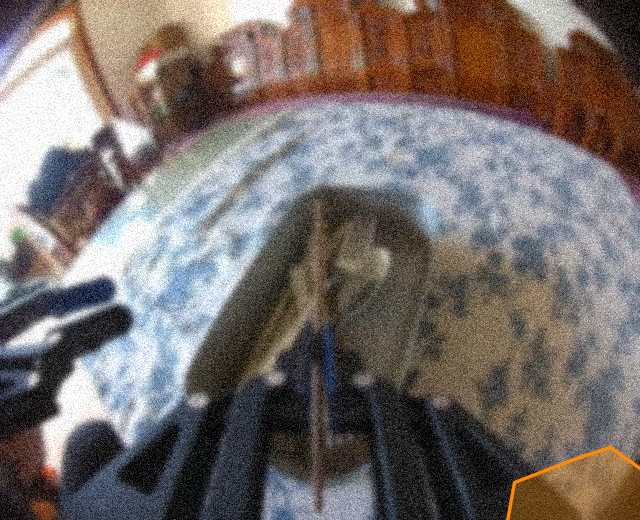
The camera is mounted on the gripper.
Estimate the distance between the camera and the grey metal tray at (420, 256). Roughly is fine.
208 mm.
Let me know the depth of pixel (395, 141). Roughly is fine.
359 mm.
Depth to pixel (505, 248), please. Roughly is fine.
194 mm.
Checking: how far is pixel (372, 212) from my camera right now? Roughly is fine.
217 mm.
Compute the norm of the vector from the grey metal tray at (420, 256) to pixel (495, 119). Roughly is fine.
507 mm.
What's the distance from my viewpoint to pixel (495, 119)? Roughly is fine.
385 mm.
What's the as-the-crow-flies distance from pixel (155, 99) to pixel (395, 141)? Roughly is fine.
1908 mm.
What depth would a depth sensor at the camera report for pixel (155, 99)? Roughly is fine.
1193 mm.
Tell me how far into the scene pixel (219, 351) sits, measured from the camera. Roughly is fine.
156 mm.
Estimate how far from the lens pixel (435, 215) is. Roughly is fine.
168 mm.
